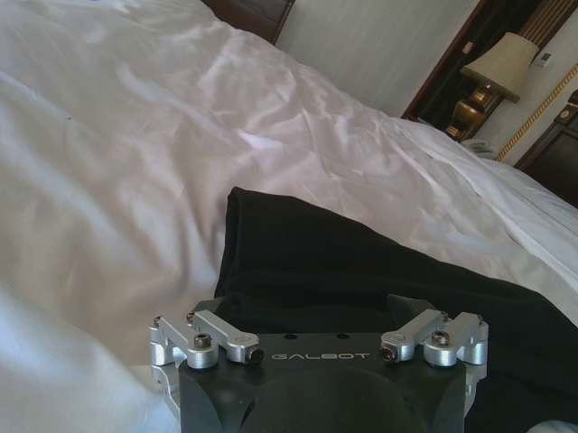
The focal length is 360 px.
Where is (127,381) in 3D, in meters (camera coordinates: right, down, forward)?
(-0.077, 0.076, 0.167)

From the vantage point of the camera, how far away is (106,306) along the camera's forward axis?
0.658 feet

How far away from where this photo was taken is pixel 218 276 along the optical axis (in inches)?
10.75

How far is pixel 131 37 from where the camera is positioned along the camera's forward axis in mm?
571

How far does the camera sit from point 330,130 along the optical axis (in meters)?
0.79

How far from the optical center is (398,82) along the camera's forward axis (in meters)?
3.58

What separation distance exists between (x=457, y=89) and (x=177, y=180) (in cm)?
381.2

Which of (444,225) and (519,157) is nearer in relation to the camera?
(444,225)

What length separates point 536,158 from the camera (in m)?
2.10

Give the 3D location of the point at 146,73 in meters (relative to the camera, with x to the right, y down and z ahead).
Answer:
(-0.207, -0.214, 0.510)

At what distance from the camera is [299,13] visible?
3.18 m

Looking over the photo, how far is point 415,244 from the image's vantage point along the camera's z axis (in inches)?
19.62

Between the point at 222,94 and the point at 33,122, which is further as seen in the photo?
the point at 222,94

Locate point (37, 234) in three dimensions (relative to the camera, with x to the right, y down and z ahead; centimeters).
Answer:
(-14.7, 0.7, 20.5)

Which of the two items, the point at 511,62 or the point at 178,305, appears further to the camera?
the point at 511,62

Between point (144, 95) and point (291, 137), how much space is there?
0.24 m

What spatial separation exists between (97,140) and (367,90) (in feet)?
11.97

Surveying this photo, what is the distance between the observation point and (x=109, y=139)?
12.60 inches

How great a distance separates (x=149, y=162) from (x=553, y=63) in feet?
9.33

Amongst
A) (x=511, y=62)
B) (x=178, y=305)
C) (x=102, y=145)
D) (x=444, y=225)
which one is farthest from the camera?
(x=511, y=62)

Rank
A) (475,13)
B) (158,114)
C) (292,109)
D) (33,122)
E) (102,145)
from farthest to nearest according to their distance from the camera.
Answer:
1. (475,13)
2. (292,109)
3. (158,114)
4. (102,145)
5. (33,122)

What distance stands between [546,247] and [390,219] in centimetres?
53.3

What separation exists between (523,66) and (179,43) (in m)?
2.34
